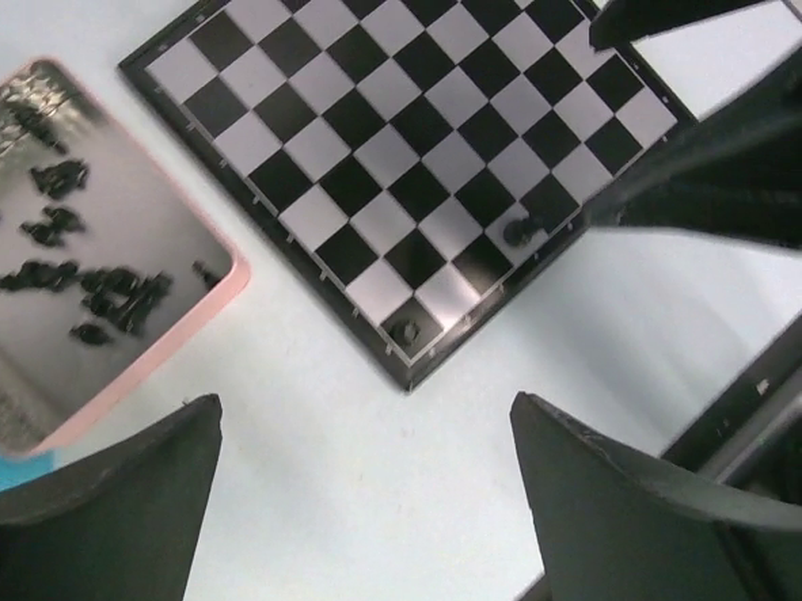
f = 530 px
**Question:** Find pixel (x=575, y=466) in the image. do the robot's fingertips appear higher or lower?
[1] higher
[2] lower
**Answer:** 1

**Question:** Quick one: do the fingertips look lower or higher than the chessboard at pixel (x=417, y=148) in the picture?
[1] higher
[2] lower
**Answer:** 2

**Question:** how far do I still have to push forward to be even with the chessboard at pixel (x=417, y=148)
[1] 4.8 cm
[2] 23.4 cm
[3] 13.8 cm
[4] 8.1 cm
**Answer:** 2

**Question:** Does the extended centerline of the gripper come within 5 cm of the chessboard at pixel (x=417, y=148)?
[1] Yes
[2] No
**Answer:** 2

